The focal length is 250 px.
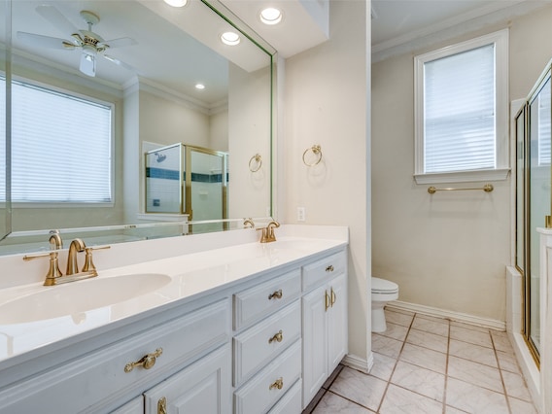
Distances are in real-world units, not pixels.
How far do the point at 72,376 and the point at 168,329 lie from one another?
0.21m

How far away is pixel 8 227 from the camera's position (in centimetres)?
83

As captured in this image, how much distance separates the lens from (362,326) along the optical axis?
175 centimetres

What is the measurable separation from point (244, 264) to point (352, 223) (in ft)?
3.13

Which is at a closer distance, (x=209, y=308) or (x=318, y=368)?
(x=209, y=308)

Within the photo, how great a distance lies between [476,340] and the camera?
208 centimetres

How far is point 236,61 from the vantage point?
1761 mm

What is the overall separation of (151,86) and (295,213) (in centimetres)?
128

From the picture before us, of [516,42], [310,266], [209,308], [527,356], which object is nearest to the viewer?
[209,308]

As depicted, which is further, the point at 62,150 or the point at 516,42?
the point at 516,42

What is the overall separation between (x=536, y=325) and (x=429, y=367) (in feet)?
2.26

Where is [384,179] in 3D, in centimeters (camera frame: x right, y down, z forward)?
(117, -30, 278)

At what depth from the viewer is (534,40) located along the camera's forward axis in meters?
2.11

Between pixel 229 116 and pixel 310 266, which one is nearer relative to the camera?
pixel 310 266

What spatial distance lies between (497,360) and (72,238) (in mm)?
2671

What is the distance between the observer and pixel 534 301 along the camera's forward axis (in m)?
1.71

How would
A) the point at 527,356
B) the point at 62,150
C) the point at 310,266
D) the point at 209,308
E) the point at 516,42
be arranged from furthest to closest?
the point at 516,42, the point at 527,356, the point at 310,266, the point at 62,150, the point at 209,308

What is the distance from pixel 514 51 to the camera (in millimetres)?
2172

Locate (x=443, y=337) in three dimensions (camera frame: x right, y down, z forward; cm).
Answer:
(138, 108, 213)

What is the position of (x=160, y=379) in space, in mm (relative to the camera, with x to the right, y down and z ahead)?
(-299, 447, 654)

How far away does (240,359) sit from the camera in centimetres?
88

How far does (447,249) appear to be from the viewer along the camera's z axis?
8.03 ft

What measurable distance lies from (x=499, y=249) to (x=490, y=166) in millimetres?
723
